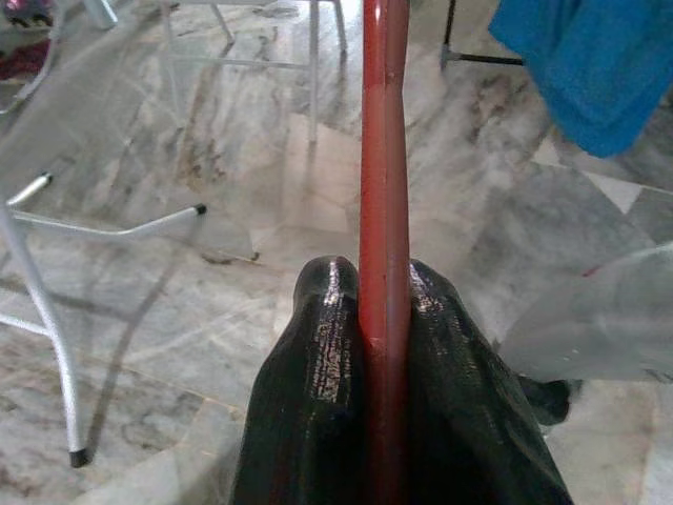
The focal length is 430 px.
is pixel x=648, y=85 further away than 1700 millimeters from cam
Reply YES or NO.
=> NO.
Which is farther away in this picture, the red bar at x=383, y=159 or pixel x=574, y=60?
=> Pixel x=574, y=60.
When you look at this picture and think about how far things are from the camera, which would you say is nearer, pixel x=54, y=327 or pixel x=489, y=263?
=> Pixel x=54, y=327.
